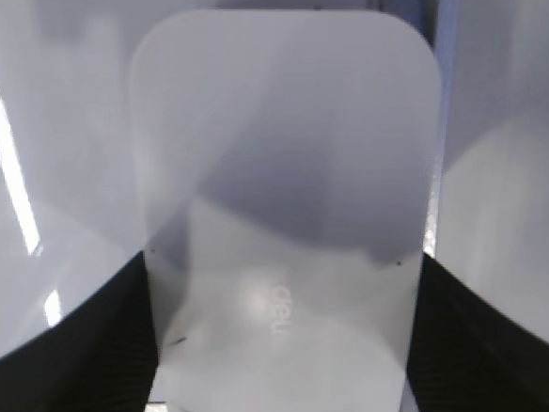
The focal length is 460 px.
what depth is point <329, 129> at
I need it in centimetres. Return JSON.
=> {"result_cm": 9.1}
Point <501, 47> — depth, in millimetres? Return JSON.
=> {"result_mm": 119}
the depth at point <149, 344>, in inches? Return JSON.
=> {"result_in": 4.1}
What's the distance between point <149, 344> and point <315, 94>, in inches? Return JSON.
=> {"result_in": 2.5}
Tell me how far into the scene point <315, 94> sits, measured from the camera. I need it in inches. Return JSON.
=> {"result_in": 3.5}
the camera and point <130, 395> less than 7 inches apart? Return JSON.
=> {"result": true}
